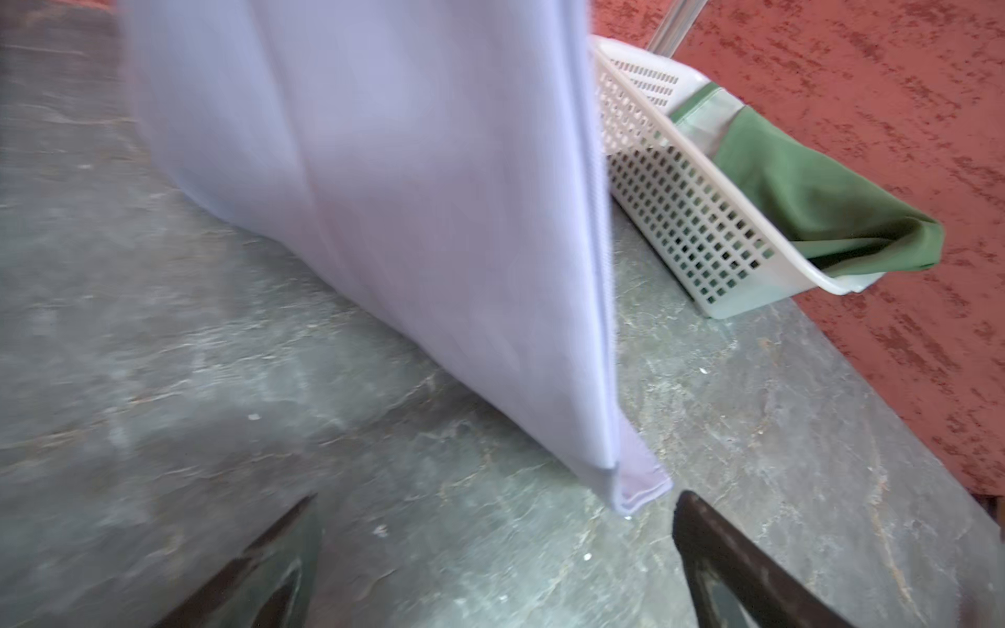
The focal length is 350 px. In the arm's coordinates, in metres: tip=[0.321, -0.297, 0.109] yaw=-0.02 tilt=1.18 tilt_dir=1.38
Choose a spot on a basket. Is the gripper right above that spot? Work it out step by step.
Basket: pixel (738, 267)
Where the gripper would land: (414, 560)
Error right in the picture ~ 0.248 m
Error up in the picture ~ 0.208 m
Picture right, in the arm's axes = (cos(yaw), sin(yaw)) = (cos(-0.02), sin(-0.02)) = (1.000, -0.020)
Picture up, in the arm's axes = (-sin(yaw), cos(yaw)) = (0.020, 1.000)
Move = error right * picture right + error up * picture up = 0.248 * (1.000, -0.020) + 0.208 * (0.020, 1.000) = (0.252, 0.203) m
Target = tip + move = (0.321, -0.297) + (0.252, 0.203) = (0.573, -0.094) m
Length of the move = sqrt(0.252**2 + 0.203**2) = 0.324 m
Lined up (within 0.02 m)? 0.324 >= 0.02, so no
